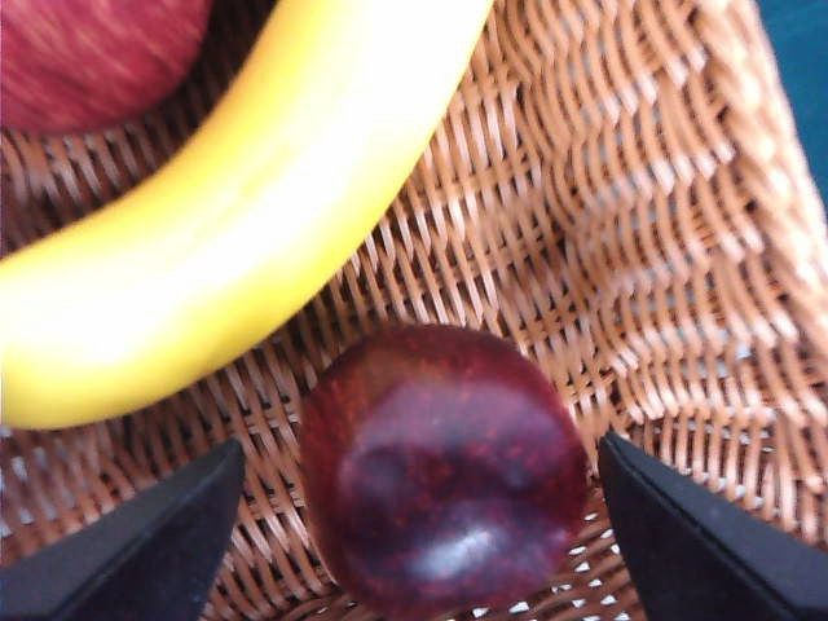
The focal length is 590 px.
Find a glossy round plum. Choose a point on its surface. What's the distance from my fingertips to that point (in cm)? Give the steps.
Where the fingertips would meet: pixel (428, 452), depth ≈ 12.3 cm
Glossy round plum: pixel (443, 470), depth ≈ 10.5 cm
Forward = object depth − fingertip depth = 10.5 − 12.3 = -1.8 cm
Right of the fingertips ≈ 0.2 cm
Down from the fingertips ≈ -0.1 cm
Distance = √(forward² + right² + down²) = √((-1.8)² + 0.2² + (-0.1)²) = 1.8 cm
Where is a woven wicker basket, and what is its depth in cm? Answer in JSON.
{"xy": [673, 259], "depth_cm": 14.2}
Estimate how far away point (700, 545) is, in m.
0.084
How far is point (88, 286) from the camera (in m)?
0.105
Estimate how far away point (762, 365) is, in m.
0.131
